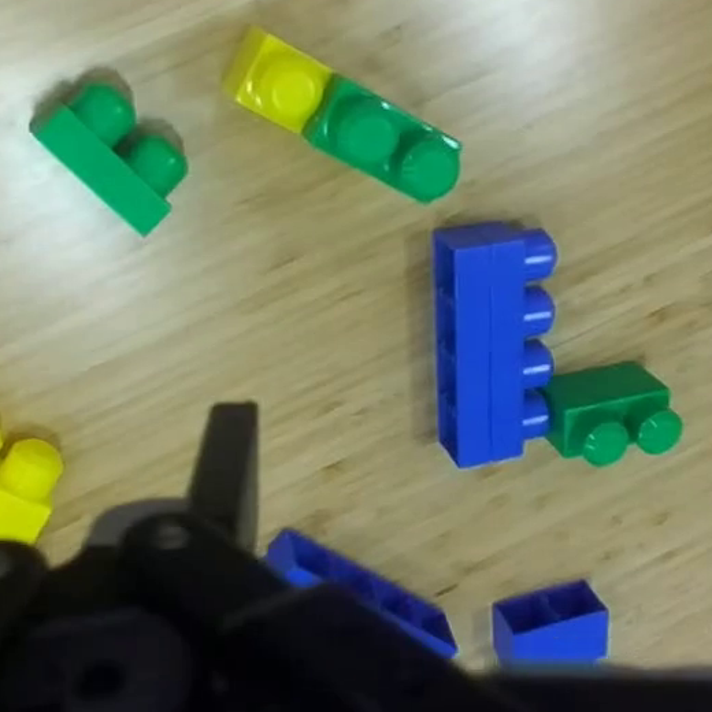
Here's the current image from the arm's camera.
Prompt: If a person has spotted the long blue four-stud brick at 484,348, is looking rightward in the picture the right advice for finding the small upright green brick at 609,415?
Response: yes

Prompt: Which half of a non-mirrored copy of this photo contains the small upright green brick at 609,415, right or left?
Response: right

